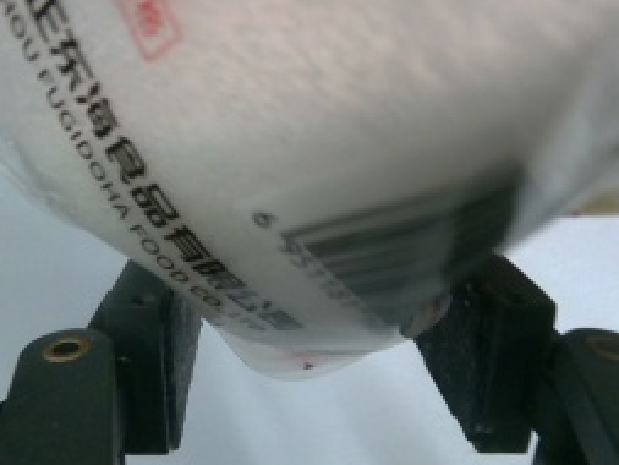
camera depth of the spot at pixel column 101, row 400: 5.9cm.
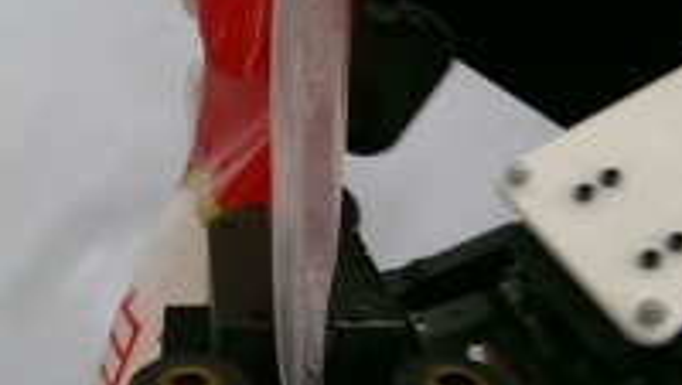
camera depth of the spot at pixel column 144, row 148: 40.9cm.
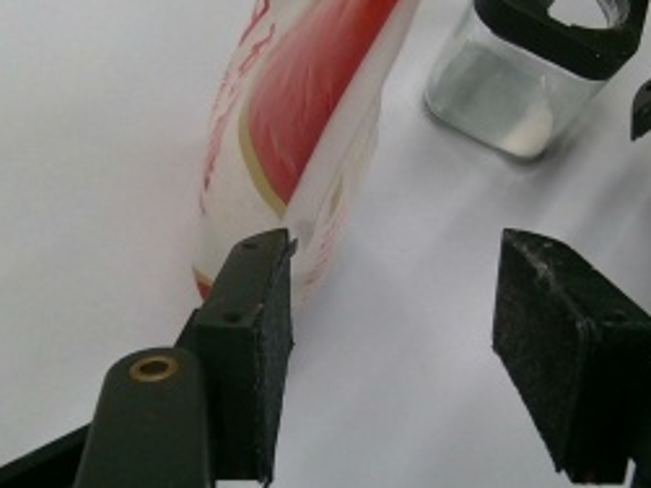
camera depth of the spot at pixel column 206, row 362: 7.7cm.
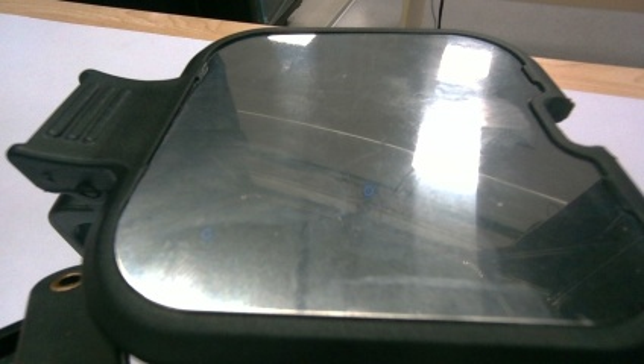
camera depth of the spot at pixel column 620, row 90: 21.0cm.
